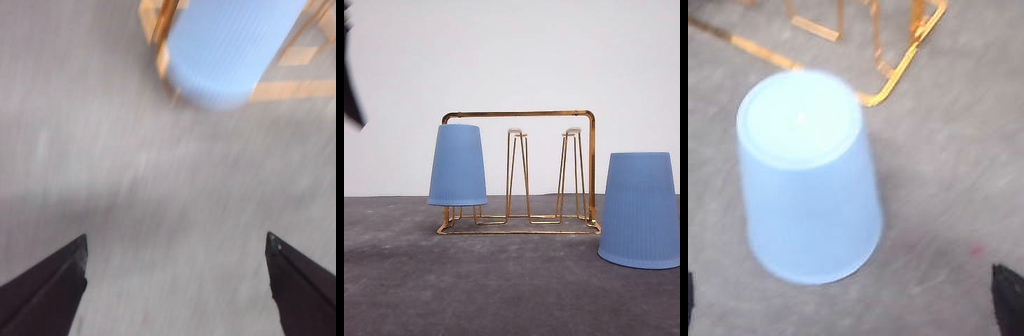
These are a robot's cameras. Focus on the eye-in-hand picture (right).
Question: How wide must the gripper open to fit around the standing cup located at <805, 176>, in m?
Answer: 0.066 meters

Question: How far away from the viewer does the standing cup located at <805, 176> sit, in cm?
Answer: 22.1 centimeters

